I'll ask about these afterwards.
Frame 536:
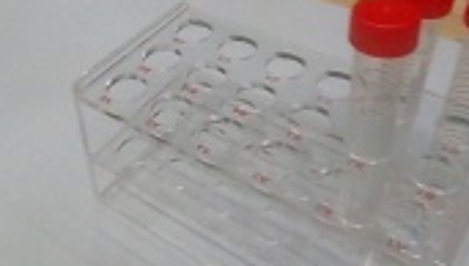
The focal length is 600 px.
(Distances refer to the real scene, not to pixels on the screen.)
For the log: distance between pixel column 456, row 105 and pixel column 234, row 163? approximately 0.083 meters
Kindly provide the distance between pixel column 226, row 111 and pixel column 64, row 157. approximately 0.117 meters
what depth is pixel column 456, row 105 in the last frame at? approximately 0.225 meters
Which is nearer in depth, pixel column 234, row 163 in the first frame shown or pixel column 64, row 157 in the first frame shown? pixel column 234, row 163 in the first frame shown
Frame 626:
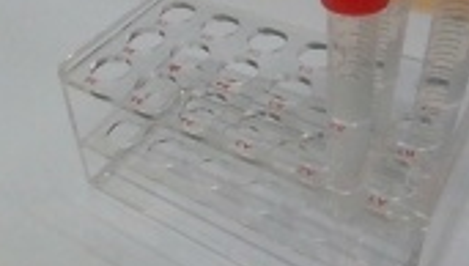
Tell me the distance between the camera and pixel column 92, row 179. approximately 0.296 meters
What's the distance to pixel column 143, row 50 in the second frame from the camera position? approximately 0.272 meters
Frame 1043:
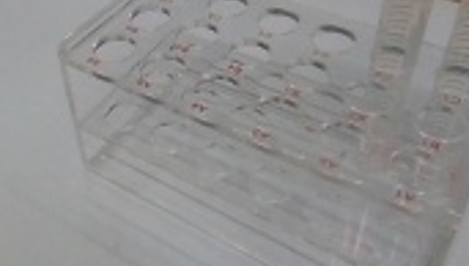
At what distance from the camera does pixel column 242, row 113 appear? approximately 0.211 meters
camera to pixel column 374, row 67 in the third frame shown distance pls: approximately 0.223 meters
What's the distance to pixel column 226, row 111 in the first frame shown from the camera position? approximately 0.237 meters
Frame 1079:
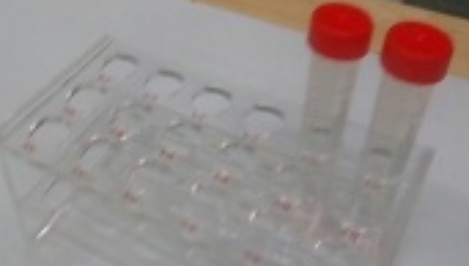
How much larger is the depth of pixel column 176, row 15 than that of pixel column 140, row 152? approximately 0.188 meters
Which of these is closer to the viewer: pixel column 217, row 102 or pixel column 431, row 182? pixel column 217, row 102
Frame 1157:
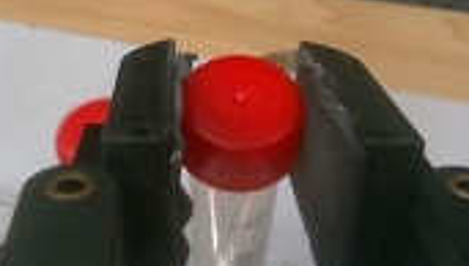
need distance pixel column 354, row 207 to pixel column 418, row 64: approximately 0.287 meters
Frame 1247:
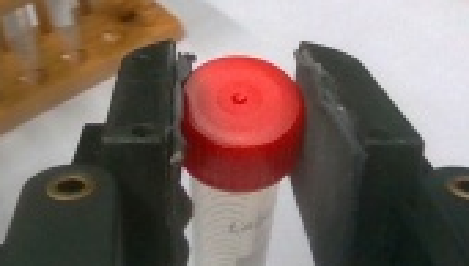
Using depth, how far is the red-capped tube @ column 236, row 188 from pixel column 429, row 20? approximately 0.359 meters
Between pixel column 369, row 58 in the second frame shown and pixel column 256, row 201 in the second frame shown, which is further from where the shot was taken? pixel column 256, row 201 in the second frame shown
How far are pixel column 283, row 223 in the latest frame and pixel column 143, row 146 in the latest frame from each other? approximately 0.249 meters
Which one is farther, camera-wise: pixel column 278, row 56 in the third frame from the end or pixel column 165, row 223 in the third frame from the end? pixel column 278, row 56 in the third frame from the end
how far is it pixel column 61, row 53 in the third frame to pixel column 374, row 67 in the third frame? approximately 0.119 meters
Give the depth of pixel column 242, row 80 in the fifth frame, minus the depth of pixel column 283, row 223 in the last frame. -0.225 meters
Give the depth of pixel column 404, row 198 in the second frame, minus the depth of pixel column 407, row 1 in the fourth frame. -1.370 meters
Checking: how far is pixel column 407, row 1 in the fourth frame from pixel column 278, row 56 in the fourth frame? approximately 1.278 meters
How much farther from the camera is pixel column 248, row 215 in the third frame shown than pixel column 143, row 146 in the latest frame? 0.199 meters
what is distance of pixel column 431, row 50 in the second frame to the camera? approximately 0.218 meters
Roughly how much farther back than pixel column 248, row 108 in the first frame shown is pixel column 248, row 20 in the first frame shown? approximately 0.165 meters
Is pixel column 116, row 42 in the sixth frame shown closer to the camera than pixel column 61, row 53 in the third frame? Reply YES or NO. NO
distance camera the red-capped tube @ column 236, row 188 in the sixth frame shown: approximately 0.085 meters
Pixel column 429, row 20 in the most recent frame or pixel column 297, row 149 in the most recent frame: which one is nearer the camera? pixel column 297, row 149 in the most recent frame
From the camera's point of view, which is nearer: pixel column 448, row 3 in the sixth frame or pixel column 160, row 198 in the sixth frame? pixel column 160, row 198 in the sixth frame
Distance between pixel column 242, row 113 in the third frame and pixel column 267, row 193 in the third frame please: approximately 0.058 meters
